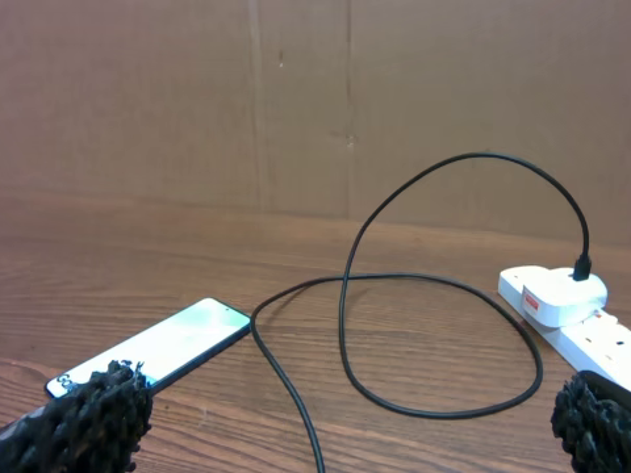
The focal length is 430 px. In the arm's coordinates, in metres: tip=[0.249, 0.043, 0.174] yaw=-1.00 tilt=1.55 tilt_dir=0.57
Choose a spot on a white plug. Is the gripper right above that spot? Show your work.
White plug: pixel (560, 302)
Spot straight below the gripper: below the image
Error right in the image: about 0.169 m
Error up in the image: about 0.235 m
Image right, in the arm's axes = (cos(yaw), sin(yaw)) = (cos(-1.00), sin(-1.00)) = (0.540, -0.841)
Image up, in the arm's axes = (-sin(yaw), cos(yaw)) = (0.841, 0.540)
Move = error right * image right + error up * image up = 0.169 * (0.540, -0.841) + 0.235 * (0.841, 0.540) = (0.289, -0.015) m
Target = tip + move = (0.249, 0.043) + (0.289, -0.015) = (0.538, 0.028) m
Distance to move = sqrt(0.289^2 + (-0.015)^2) = 0.289 m
Lined up (within 0.02 m)? 0.289 >= 0.02, so no
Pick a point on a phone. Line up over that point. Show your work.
Phone: pixel (172, 347)
Spot straight below the gripper: below the image
Error right in the image: about -0.169 m
Error up in the image: about 0.223 m
Image right, in the arm's axes = (cos(yaw), sin(yaw)) = (cos(-1.00), sin(-1.00)) = (0.540, -0.841)
Image up, in the arm's axes = (-sin(yaw), cos(yaw)) = (0.841, 0.540)
Move = error right * image right + error up * image up = -0.169 * (0.540, -0.841) + 0.223 * (0.841, 0.540) = (0.096, 0.263) m
Target = tip + move = (0.249, 0.043) + (0.096, 0.263) = (0.345, 0.306) m
Distance to move = sqrt(0.096^2 + 0.263^2) = 0.280 m
Lined up before the move (within 0.02 m)? 0.280 >= 0.02, so no
